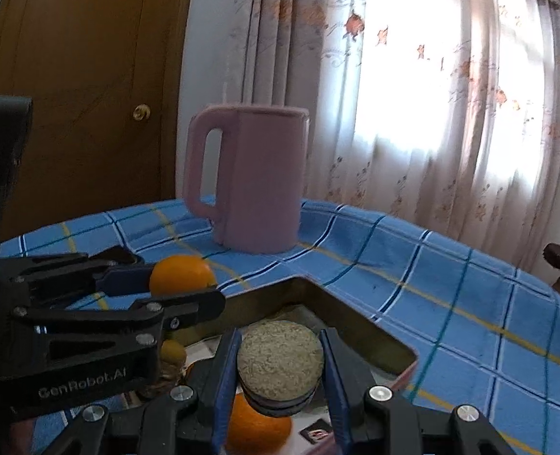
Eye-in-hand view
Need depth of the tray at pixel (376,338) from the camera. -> about 229 mm
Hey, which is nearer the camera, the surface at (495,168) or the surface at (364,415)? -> the surface at (364,415)
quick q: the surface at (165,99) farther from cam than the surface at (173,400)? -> yes
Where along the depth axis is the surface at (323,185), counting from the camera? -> about 1119 mm
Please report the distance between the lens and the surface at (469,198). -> about 1334 mm
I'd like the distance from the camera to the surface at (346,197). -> about 1165 mm
